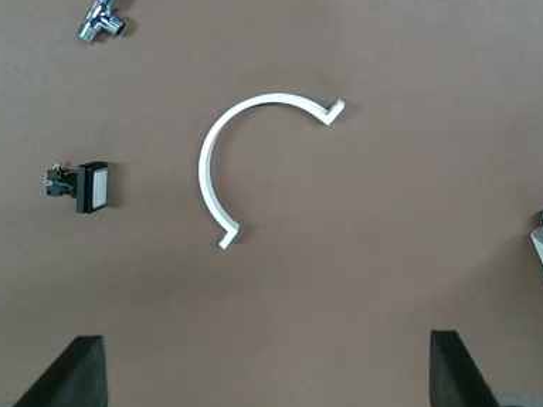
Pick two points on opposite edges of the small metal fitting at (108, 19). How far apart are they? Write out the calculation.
Actual size ≈ 3.8 cm
Edge pixels: (89, 11), (124, 27)
Size in the image = sqrt((124 - 89)^2 + (27 - 11)^2) = 38 px
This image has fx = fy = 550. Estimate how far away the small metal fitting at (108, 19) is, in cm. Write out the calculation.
Distance = focal length * actual size / size in the image = 550 * 3.8 / 38 = 55.0 cm
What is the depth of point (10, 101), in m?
0.583
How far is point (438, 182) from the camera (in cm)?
58.9
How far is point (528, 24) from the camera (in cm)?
56.8
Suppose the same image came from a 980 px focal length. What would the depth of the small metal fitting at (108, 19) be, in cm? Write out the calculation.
Distance = focal length * actual size / size in the image = 980 * 3.8 / 38 = 98.0 cm
